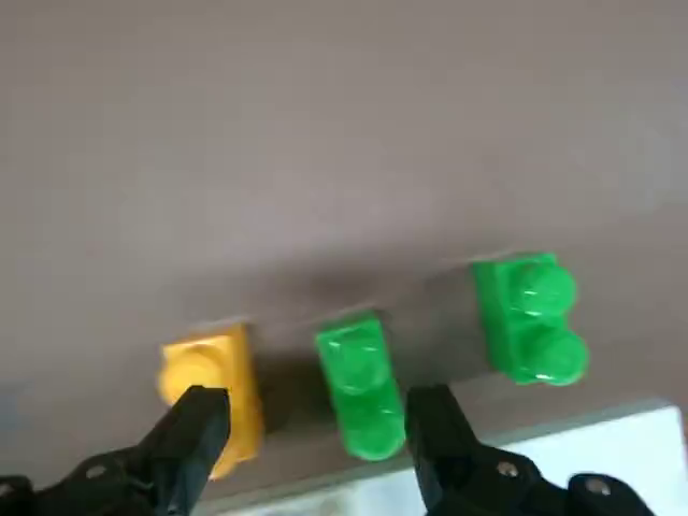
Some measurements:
How far back from the lens is point 406,298? 23.9 centimeters.
Find the distance between point 470,83 and the camera. 23.8 centimeters.
Is point 639,455 more than 10 centimeters from where the picture was taken? Yes.
What is the depth value of point 191,449? 10.1 centimeters.
From point 191,449, how far is point 504,154? 21.9 centimeters.
How much distance separates the camera from point 654,264? 24.8 centimeters.
In this picture, how far from the camera is point 247,88? 23.0 centimeters.
In this picture, how far from the camera is point 504,154? 24.0 centimeters.
